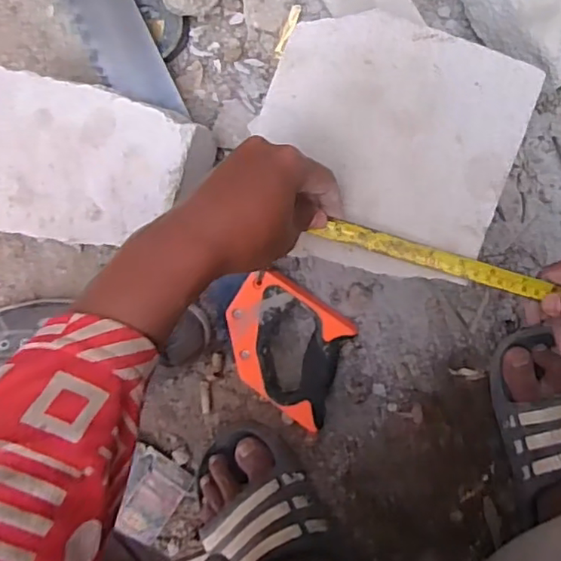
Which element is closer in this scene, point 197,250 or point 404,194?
point 197,250

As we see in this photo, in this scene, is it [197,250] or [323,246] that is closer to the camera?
[197,250]

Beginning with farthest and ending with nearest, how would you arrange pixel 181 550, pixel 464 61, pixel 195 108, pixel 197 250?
pixel 181 550 → pixel 195 108 → pixel 464 61 → pixel 197 250

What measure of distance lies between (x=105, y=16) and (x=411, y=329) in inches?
17.76

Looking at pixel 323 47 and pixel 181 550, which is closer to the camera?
pixel 323 47

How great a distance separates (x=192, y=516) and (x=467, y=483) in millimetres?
294

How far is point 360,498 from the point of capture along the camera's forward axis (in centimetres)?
64.0

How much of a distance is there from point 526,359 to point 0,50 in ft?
2.099

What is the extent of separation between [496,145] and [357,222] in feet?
0.405

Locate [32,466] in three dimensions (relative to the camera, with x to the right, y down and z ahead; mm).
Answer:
(-98, 73, 272)

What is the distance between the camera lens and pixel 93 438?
0.289 meters

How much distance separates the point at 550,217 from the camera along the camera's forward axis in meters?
0.548

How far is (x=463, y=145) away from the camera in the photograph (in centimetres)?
41.0

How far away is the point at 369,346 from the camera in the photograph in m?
0.608

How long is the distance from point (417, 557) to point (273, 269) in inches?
13.25

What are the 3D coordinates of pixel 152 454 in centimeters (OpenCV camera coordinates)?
(-12.5, 17.4, 67.0)

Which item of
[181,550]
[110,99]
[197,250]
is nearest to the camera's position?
[197,250]

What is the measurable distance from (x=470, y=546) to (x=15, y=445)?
507mm

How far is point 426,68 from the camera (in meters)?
0.408

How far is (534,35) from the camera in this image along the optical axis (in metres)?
0.440

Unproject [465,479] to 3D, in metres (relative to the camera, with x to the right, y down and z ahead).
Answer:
(0.199, 0.204, 0.611)

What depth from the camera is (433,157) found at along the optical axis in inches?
16.37

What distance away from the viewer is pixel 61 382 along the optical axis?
0.936 feet
